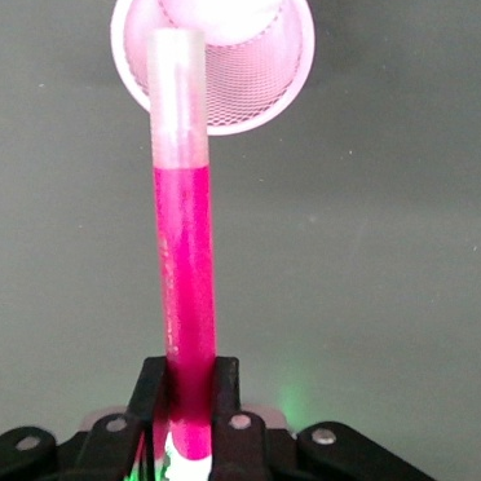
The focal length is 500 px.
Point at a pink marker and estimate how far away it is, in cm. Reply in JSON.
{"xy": [175, 51], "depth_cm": 12.1}
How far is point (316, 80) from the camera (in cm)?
33.6
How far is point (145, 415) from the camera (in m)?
0.13
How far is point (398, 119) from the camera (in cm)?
35.4
